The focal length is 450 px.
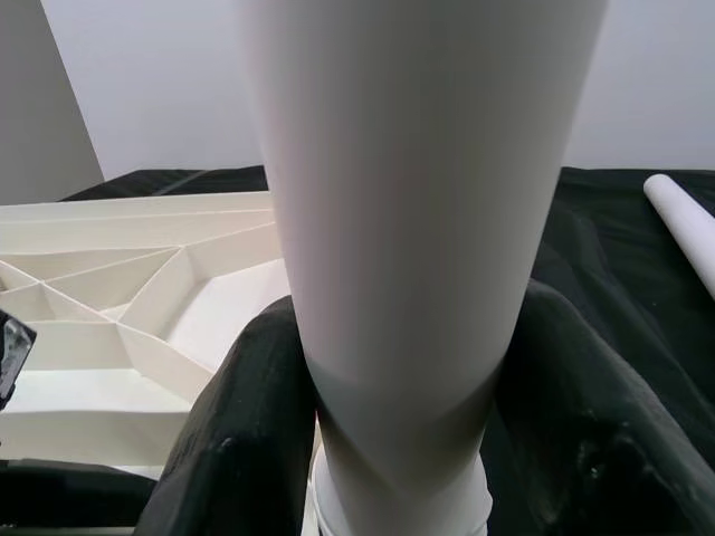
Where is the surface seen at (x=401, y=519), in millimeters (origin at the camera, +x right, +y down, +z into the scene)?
(8, 46, 81)

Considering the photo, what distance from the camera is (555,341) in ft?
0.20

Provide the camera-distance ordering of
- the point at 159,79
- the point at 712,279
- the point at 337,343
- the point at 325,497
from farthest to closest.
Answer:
the point at 159,79 → the point at 712,279 → the point at 325,497 → the point at 337,343

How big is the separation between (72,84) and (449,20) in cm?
97.4

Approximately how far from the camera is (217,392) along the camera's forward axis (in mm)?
61

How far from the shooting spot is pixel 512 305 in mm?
63

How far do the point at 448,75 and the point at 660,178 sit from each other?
0.61 metres

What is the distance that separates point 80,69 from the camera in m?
0.80

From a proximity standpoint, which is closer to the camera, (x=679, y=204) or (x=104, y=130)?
(x=679, y=204)

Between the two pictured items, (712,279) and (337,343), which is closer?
(337,343)

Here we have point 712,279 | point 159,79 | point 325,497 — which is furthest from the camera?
point 159,79

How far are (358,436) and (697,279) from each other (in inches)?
17.16

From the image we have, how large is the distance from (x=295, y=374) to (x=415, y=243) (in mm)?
27

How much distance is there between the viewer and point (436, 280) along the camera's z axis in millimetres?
54

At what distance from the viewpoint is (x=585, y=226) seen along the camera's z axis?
0.51m

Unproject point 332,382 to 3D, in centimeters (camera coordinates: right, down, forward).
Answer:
(-0.4, 1.8, 6.7)

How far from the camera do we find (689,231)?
1.422 ft

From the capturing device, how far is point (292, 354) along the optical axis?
0.07 metres

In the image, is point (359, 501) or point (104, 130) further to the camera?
point (104, 130)

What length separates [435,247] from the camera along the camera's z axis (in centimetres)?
5.3

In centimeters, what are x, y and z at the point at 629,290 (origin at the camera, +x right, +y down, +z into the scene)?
(22.5, 2.3, 37.4)

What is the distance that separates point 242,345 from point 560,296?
0.05 meters
